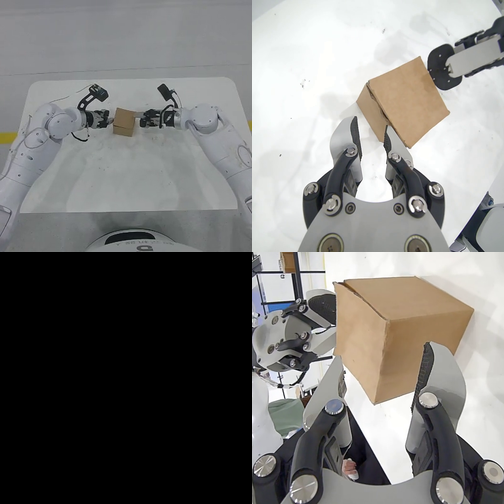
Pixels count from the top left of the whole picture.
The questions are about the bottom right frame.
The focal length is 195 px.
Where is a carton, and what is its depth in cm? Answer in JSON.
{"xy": [396, 325], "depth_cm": 12.5}
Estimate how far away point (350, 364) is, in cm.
18.2
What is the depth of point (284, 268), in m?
1.142
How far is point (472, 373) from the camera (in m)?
0.164
